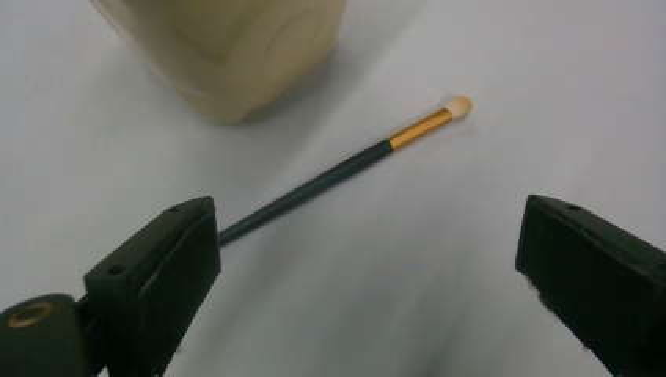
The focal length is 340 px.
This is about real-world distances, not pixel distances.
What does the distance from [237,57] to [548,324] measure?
17.8cm

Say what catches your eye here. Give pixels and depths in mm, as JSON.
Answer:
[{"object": "cream ceramic cup", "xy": [228, 47], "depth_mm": 100}, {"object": "white table", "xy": [486, 142], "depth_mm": 173}]

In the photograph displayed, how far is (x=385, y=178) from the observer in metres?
0.164

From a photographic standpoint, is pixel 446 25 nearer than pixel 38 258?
No

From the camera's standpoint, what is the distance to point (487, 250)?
163mm

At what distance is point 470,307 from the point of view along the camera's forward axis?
15.8 centimetres

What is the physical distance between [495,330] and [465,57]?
0.138 m

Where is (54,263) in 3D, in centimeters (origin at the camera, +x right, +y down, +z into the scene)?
(-11.7, 3.1, 14.1)

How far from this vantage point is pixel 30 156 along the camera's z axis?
14.7 cm

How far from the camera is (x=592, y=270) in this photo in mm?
70

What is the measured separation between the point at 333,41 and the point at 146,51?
9.1cm

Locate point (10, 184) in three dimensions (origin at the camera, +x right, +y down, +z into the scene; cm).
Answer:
(-13.8, -0.2, 14.5)

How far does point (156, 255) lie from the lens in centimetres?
6.6

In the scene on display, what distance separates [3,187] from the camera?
0.473 ft

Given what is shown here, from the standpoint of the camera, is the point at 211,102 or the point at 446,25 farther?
the point at 446,25

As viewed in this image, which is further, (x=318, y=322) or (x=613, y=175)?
(x=613, y=175)

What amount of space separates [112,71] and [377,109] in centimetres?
12.7

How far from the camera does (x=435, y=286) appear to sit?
157 millimetres
